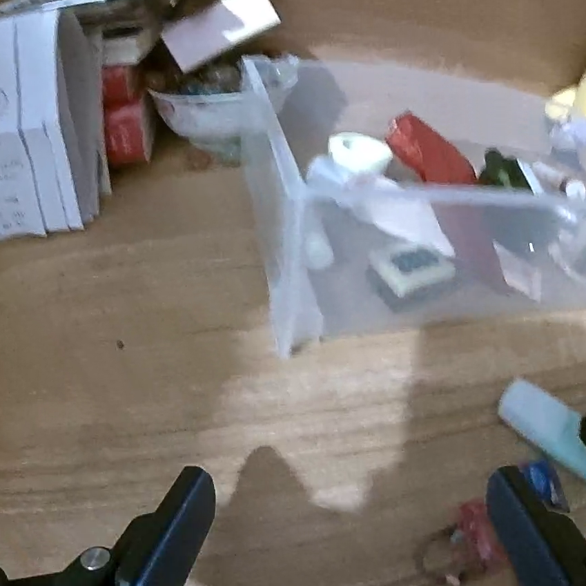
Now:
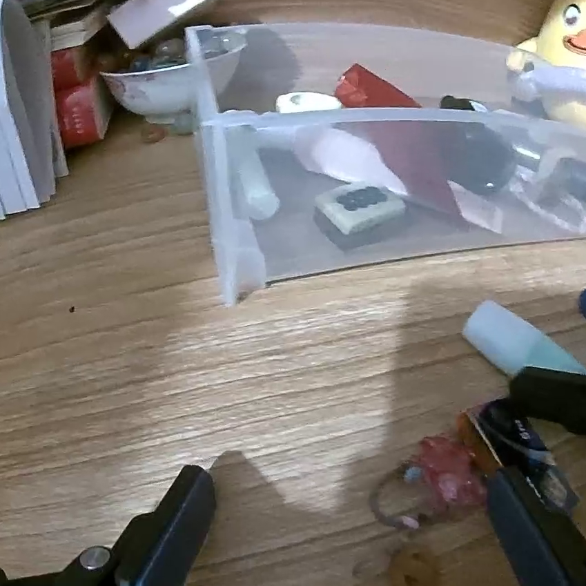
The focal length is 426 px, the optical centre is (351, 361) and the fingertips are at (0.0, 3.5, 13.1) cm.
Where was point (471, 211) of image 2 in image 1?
[513, 276]
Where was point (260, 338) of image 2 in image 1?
[314, 394]
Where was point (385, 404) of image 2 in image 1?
[430, 466]
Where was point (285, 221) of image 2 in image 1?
[338, 275]
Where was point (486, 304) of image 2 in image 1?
[518, 382]
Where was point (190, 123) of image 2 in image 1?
[239, 155]
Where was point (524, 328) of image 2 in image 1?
[552, 406]
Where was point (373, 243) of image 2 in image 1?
[423, 305]
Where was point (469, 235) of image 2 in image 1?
[510, 300]
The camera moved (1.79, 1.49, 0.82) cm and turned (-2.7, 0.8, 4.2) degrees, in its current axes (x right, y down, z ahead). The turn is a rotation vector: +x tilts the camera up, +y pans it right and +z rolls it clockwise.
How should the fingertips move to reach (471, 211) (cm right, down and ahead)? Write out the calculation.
In image 1: (513, 276)
Lens distortion: too large to triangulate
Depth: about 17.4 cm
Right of the camera: about 5.3 cm
Down from the camera: about -6.6 cm
Offset = (right, down, depth) - fingertips = (5.3, -6.6, 17.4) - (0.0, 3.5, 13.1) = (5.3, -10.1, 4.3) cm
Would the fingertips close on that exact spot? no
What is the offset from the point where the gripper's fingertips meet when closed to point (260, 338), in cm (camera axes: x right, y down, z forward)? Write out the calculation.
In image 1: (314, 394)
Lens distortion: small
With the camera's turn undone = (314, 394) rotated by (2.7, -0.8, -4.2) degrees = (310, 377)
Shift in x = 310 - 260 = 50 px
Pixels from centre = 310 - 351 = -41 px
Depth = (focal length * move right - pixels from centre * move ahead) / shift = (426 * 1.79 - (-41) * 0.82) / 50 = (762.54 - (-33.62)) / 50 = 796.16 / 50 = 15.9 cm
Right of the camera = (x - centre x) * depth / focal length = (260 - 351) * 15.9 / 426 = -3.4 cm
Down from the camera = (y - centre y) * depth / focal length = (338 - 361) * 15.9 / 426 = -0.9 cm
Offset = (right, down, depth) - fingertips = (-3.4, -0.9, 15.9) - (0.0, 3.5, 13.1) = (-3.4, -4.4, 2.8) cm
Would the fingertips close on that exact spot? no
